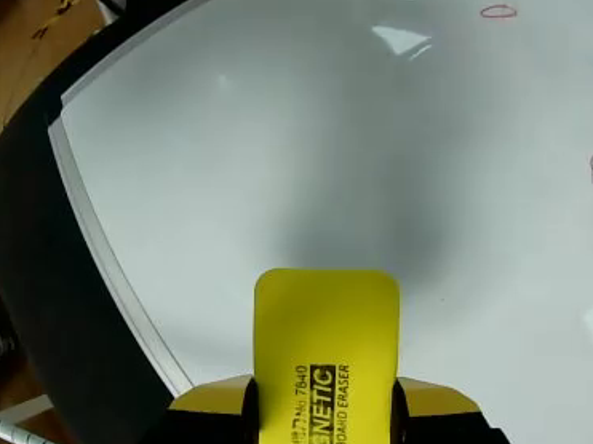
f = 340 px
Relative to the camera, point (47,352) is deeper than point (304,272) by 4.0 inches.
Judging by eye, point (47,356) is 8.0 inches from the camera.
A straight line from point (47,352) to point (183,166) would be 7.5 inches long.
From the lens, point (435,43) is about 8.5 inches away.
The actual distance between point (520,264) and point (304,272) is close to 6.6 inches.
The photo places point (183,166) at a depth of 8.4 inches.
